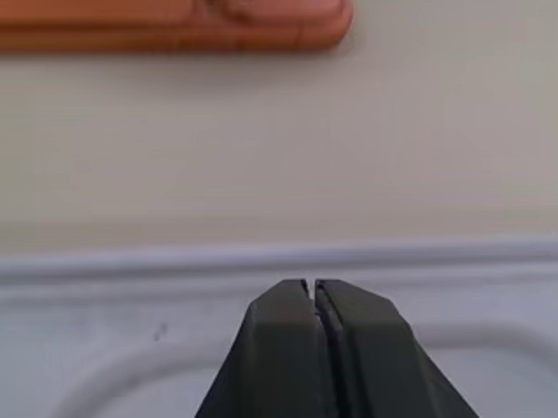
Q: Estimate how far from the lens point (2, 380) is. In centimetres, please. Digits only.
A: 12.9
Q: the depth at point (70, 333) (centimetres)? Digits only.
A: 13.7
Q: Estimate the camera's range to point (76, 63). In centimetres, please. Digits only.
A: 18.2
Q: Point (70, 333) and point (2, 380): distance (centimetres)? Digits only.
A: 1.6
Q: depth of point (149, 329)
In centimetres, please. Digits only.
A: 14.2
Q: Tell me the distance between point (177, 298) and point (324, 294). In centimetres, please. Digits only.
A: 6.6
